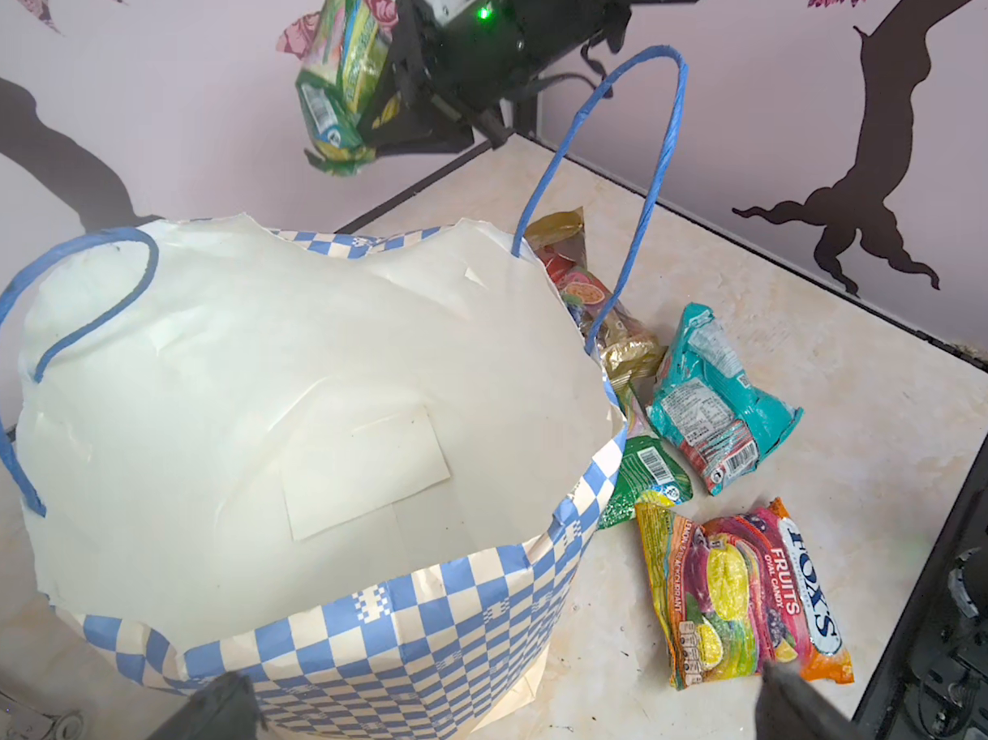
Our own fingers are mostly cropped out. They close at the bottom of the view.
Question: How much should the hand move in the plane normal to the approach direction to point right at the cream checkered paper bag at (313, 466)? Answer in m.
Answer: Left: 0.144 m, down: 0.153 m.

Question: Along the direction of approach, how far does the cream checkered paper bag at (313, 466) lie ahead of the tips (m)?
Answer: 0.300 m.

